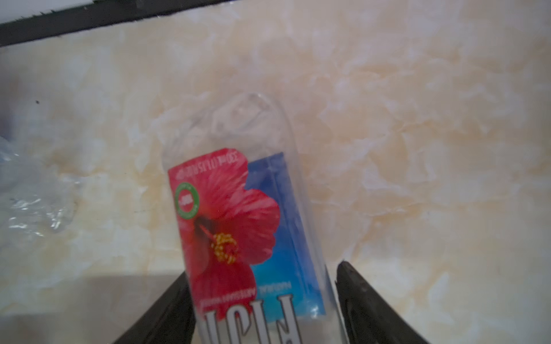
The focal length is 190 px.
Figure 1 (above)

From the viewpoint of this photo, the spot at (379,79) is 120 millimetres away.
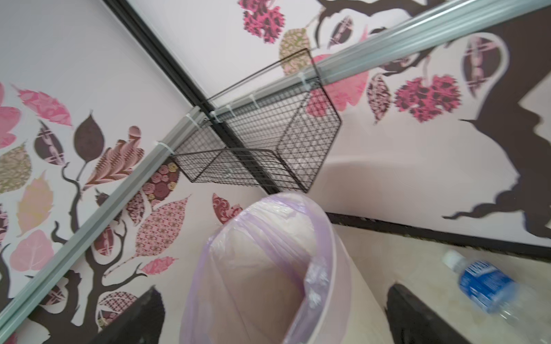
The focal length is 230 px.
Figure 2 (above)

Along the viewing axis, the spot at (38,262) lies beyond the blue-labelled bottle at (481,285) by 57 millimetres.
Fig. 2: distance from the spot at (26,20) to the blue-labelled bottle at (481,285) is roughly 883 millimetres
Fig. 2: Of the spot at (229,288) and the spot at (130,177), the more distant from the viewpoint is the spot at (130,177).
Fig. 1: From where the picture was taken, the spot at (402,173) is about 115 millimetres away.
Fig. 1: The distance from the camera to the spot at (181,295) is 76 millimetres.
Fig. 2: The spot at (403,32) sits 266 millimetres from the camera.
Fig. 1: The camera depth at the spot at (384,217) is 114 millimetres.
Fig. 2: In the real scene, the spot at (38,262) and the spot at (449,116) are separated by 743 millimetres, point to point.
